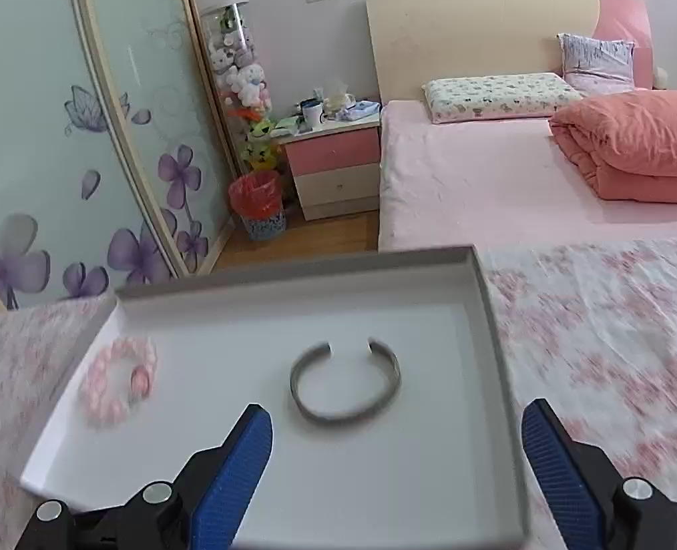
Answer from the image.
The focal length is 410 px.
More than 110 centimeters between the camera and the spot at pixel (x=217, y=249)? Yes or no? Yes
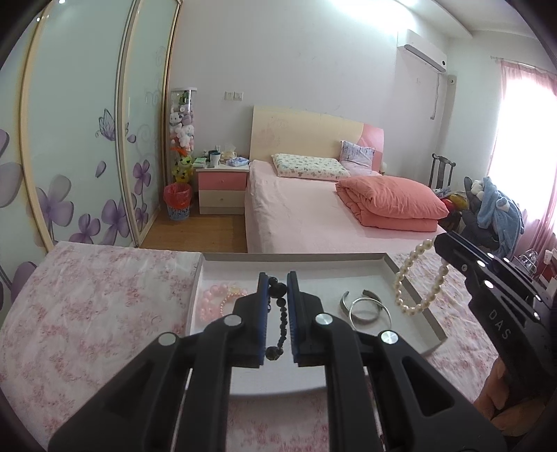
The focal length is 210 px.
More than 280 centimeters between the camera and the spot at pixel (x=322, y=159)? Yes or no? No
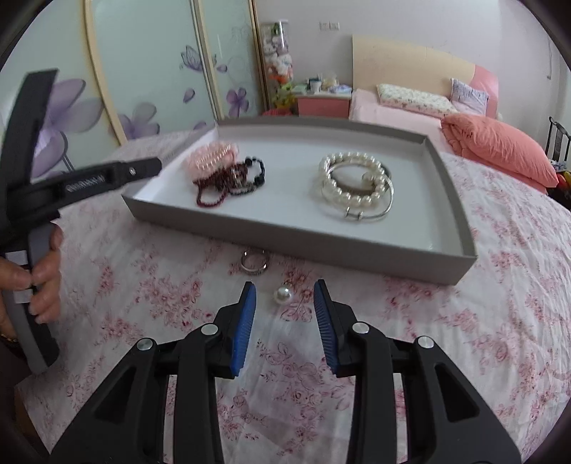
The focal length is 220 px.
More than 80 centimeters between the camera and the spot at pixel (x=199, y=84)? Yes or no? Yes
